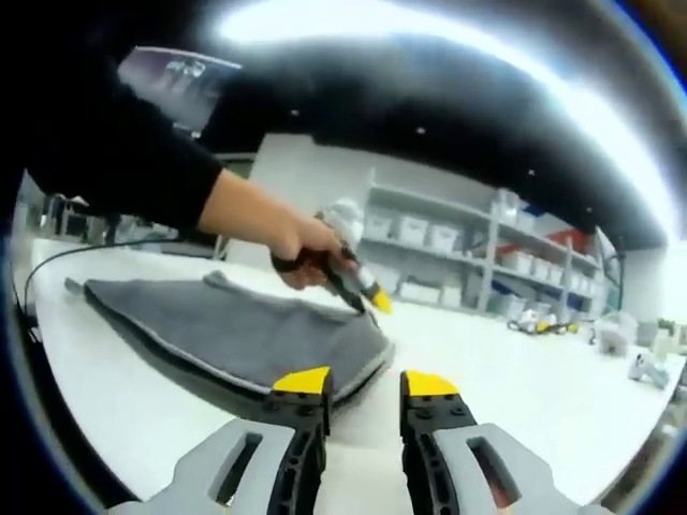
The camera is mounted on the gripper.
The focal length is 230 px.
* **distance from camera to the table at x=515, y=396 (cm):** 17
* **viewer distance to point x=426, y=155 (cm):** 318
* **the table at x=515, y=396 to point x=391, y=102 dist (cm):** 323
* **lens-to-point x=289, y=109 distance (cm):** 278
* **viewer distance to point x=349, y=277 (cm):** 33
